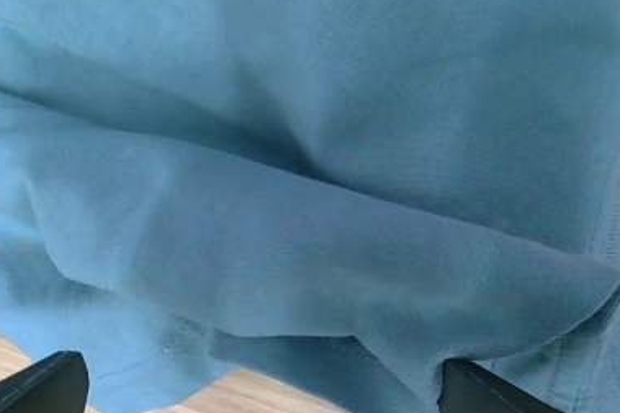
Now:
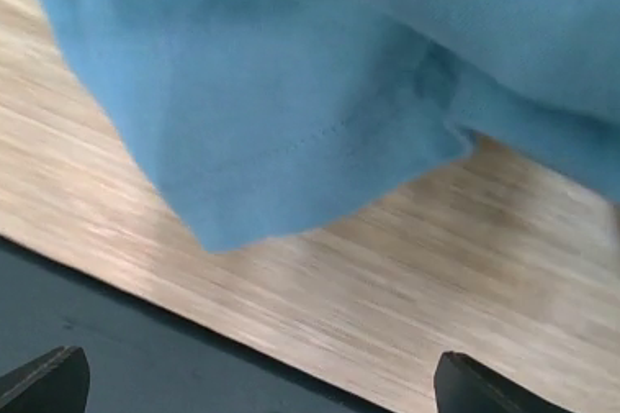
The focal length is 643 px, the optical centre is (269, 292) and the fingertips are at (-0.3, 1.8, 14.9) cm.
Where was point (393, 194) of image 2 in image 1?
[221, 382]
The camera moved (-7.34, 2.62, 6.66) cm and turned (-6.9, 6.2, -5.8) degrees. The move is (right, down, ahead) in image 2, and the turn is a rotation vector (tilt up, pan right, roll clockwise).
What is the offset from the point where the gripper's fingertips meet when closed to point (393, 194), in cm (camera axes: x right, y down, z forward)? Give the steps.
In image 1: (221, 382)
Lens distortion: small
Without the rotation = (221, 382) rotated by (6.9, -6.2, 5.8) degrees = (146, 296)
Parallax in x = 146 - 393 = -247 px
Pixels from centre = 146 - 269 = -123 px
Depth = (focal length * move right - pixels from centre * move ahead) / parallax = (643 * (-7.34) - (-123) * 6.66) / (-247) = (-4719.62 - (-819.18)) / (-247) = -3900.44 / (-247) = 15.8 cm
Right of the camera = (x - centre x) * depth / focal length = (393 - 269) * 15.8 / 643 = 3.0 cm
Down from the camera = (y - centre y) * depth / focal length = (194 - 292) * 15.8 / 643 = -2.4 cm
Offset = (right, down, depth) - fingertips = (3.0, -2.4, 15.8) - (-0.3, 1.8, 14.9) = (3.3, -4.2, 0.9) cm
Between the fingers? no
